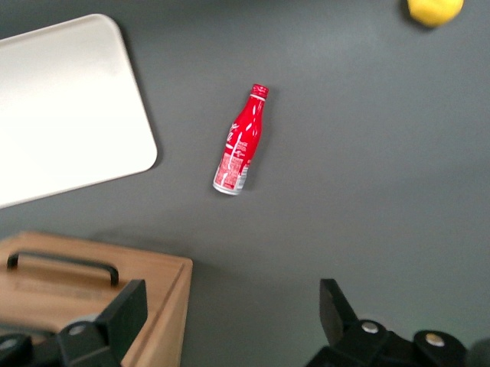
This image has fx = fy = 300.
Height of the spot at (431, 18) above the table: 2.4 cm
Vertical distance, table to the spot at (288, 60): 0.0 cm
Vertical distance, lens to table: 53.6 cm
